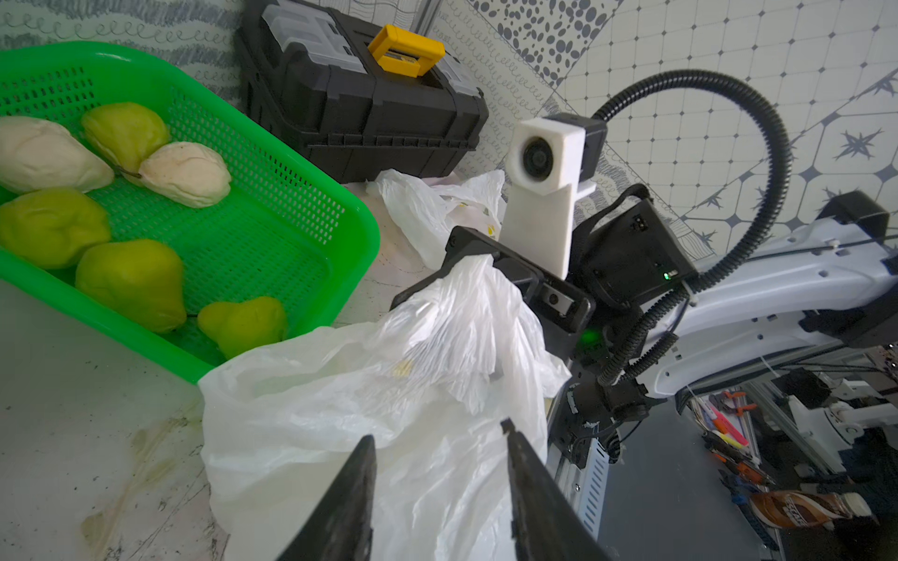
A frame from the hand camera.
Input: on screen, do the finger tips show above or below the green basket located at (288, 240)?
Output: below
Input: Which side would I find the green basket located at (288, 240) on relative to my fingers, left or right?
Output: left
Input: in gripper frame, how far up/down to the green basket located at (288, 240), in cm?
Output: down: 7.5 centimeters
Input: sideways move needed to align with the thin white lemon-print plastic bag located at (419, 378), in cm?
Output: left: 1.0 centimeters
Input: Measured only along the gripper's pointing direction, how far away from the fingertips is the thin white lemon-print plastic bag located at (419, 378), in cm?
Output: 4.2 centimeters
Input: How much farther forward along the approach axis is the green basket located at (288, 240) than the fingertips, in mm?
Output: 354 millimeters
